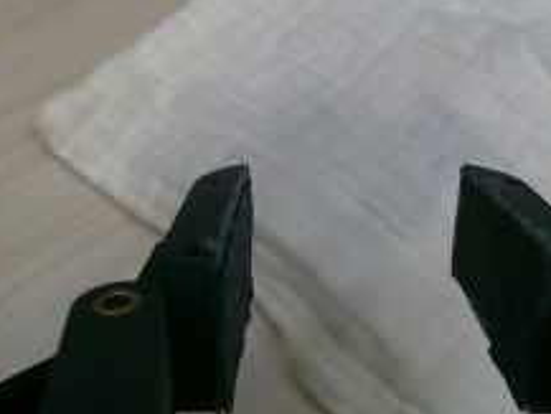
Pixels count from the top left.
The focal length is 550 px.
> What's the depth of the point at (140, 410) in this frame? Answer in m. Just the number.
0.054
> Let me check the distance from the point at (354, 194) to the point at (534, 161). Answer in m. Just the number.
0.062
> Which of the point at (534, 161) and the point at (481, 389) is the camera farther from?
point at (534, 161)
